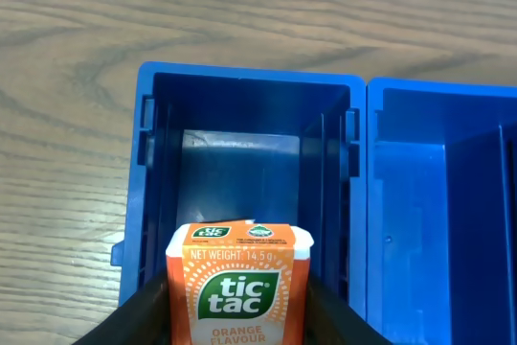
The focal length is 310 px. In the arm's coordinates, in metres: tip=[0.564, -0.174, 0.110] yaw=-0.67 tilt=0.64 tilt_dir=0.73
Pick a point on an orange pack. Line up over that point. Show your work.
Orange pack: pixel (238, 262)
Spot straight below the gripper: (231, 288)
Gap right in the picture ≈ 0.000 m
Gap up in the picture ≈ 0.010 m
Picture right, in the arm's axes = (cos(yaw), sin(yaw)) = (cos(-0.67), sin(-0.67)) = (0.784, -0.621)
Picture up, in the arm's axes = (-sin(yaw), cos(yaw)) = (0.621, 0.784)
Move = gap right × picture right + gap up × picture up = 0.000 × (0.784, -0.621) + 0.010 × (0.621, 0.784) = (0.006, 0.008) m
New position = tip + move = (0.564, -0.174) + (0.006, 0.008) = (0.570, -0.166) m
Distance to move = √(0.006² + 0.008²) = 0.010 m
Already lined up (within 0.02 m)? 0.010 < 0.02, so yes
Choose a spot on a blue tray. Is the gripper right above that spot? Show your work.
Blue tray: pixel (402, 173)
Spot straight below the gripper: (231, 288)
Gap right in the picture ≈ 0.119 m
Gap up in the picture ≈ 0.055 m
Picture right, in the arm's axes = (cos(yaw), sin(yaw)) = (cos(-0.67), sin(-0.67)) = (0.784, -0.621)
Picture up, in the arm's axes = (-sin(yaw), cos(yaw)) = (0.621, 0.784)
Move = gap right × picture right + gap up × picture up = 0.119 × (0.784, -0.621) + 0.055 × (0.621, 0.784) = (0.127, -0.031) m
New position = tip + move = (0.564, -0.174) + (0.127, -0.031) = (0.691, -0.205) m
Distance to move = √(0.127² + (-0.031)²) = 0.131 m
Lined up (within 0.02 m)? 0.131 ≥ 0.02, so no
